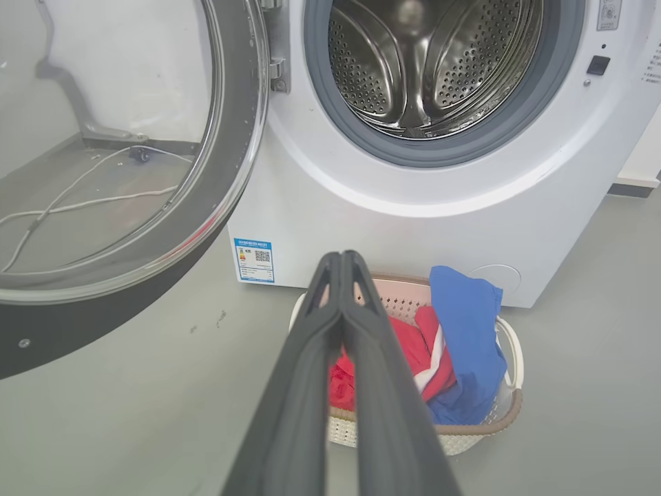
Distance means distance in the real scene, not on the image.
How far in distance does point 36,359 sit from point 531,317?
2.575 ft

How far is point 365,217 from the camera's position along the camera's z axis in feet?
1.835

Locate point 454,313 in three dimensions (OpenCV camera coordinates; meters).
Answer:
(0.177, 0.094, 0.474)

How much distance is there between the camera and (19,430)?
20.05 inches

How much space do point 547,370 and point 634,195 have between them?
93.9 centimetres

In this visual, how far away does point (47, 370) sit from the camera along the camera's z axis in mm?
579

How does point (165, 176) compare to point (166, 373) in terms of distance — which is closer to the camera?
point (165, 176)

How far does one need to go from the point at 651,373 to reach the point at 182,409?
84.8cm

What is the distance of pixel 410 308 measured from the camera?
0.583 metres

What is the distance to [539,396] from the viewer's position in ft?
1.833

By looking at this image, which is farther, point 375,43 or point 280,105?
point 375,43

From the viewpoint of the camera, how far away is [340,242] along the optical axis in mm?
598

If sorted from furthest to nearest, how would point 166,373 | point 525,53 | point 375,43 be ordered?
point 375,43 > point 166,373 > point 525,53

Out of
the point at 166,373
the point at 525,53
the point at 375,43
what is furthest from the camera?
the point at 375,43

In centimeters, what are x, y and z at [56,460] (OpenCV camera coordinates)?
(-38.1, 29.5, 48.1)

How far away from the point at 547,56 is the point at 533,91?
44 mm

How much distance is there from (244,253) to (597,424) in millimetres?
679

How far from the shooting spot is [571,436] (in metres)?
0.508

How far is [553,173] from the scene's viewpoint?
47.0cm

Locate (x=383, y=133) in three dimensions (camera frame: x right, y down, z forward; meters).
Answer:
(0.080, -0.174, 0.507)

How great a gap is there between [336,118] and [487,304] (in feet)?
1.132

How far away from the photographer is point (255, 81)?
361 millimetres

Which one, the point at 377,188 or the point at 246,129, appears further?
the point at 377,188
